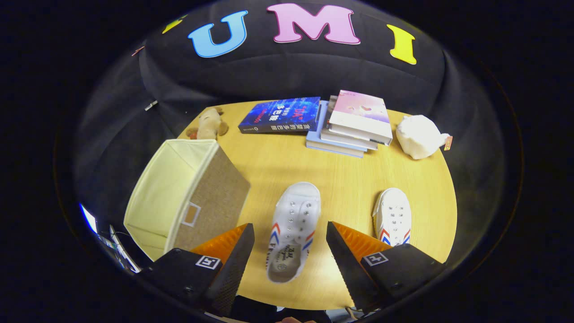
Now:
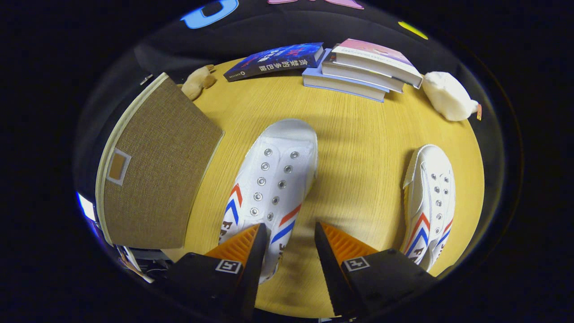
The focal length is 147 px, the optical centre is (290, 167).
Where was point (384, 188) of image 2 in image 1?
[361, 217]
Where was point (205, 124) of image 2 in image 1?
[242, 181]
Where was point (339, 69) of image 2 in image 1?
[332, 136]
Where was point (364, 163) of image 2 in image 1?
[348, 204]
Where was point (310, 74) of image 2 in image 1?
[311, 139]
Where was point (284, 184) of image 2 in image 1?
[304, 221]
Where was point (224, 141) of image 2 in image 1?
[252, 192]
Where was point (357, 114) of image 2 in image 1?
[343, 170]
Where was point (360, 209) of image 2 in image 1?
hidden
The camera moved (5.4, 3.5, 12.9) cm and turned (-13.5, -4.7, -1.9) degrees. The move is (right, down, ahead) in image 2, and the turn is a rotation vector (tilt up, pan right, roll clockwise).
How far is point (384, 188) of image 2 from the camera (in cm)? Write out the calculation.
In image 1: (361, 217)
Lens distortion: too large to triangulate
Depth by eye ≈ 16.3 cm
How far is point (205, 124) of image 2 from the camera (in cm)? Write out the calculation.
In image 1: (242, 181)
Lens distortion: too large to triangulate
Depth by eye ≈ 20.4 cm
